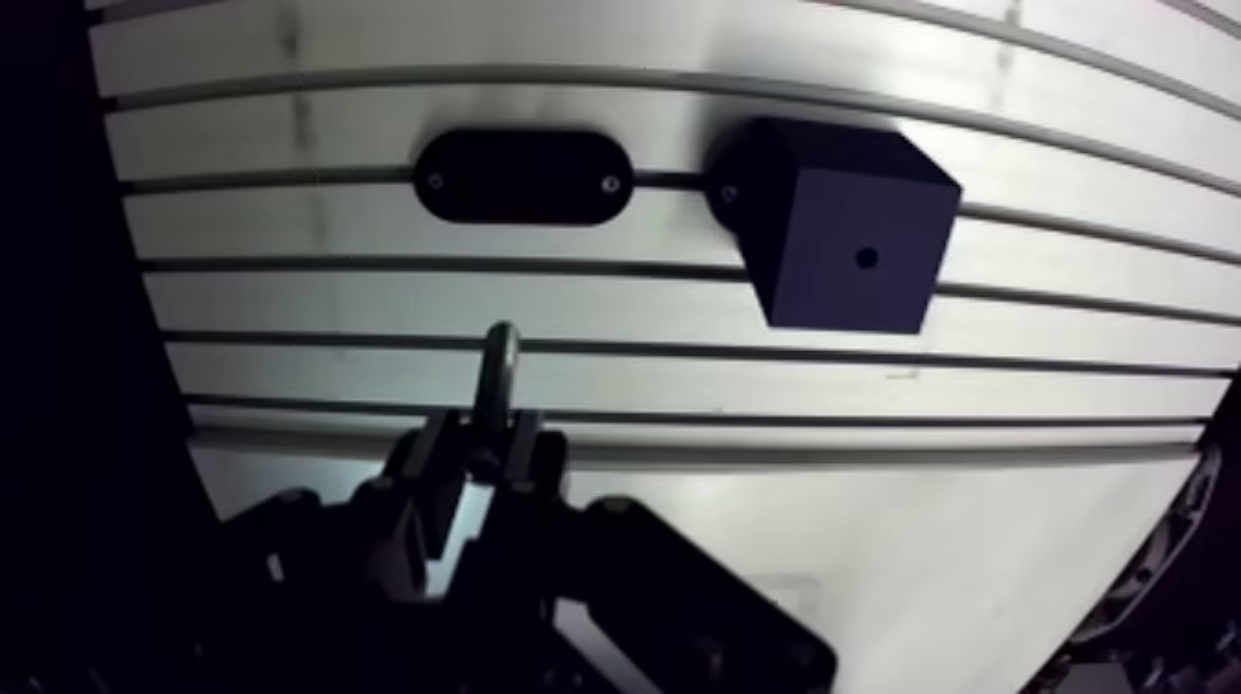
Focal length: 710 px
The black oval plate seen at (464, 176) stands 22 mm high.
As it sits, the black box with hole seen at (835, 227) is 70 mm tall.
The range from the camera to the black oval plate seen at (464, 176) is 311 mm.
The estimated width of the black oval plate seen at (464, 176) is 42 mm.
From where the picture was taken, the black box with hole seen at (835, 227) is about 272 mm away.
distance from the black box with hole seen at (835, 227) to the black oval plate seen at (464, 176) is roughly 165 mm
